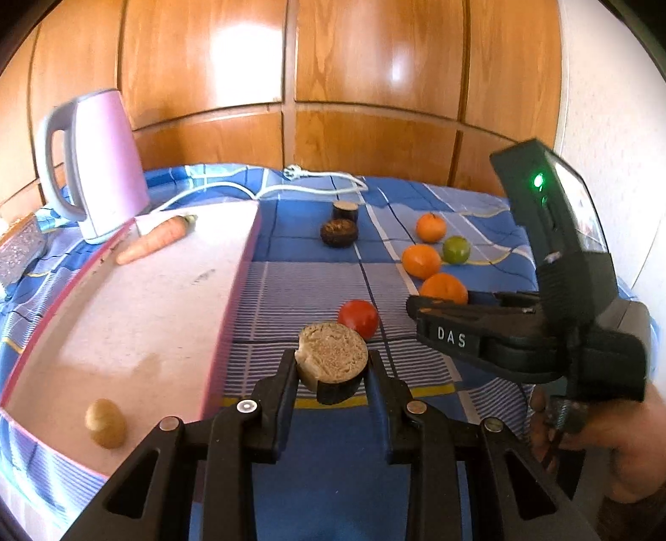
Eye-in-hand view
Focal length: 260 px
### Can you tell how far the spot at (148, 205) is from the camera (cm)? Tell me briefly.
Along the camera's viewing axis, the spot at (148, 205) is 35.4 cm out.

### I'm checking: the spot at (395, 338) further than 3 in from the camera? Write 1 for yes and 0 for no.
1

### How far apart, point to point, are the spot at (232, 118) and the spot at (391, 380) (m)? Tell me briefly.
distance from the spot at (232, 118) to the spot at (391, 380) is roughly 0.542 m

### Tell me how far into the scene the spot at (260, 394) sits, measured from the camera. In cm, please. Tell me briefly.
The z-distance from the camera to the spot at (260, 394) is 8.2 cm.

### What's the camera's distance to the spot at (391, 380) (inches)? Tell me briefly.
The estimated depth of the spot at (391, 380) from the camera is 3.6 in.

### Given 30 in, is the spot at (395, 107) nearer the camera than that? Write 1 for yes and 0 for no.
1

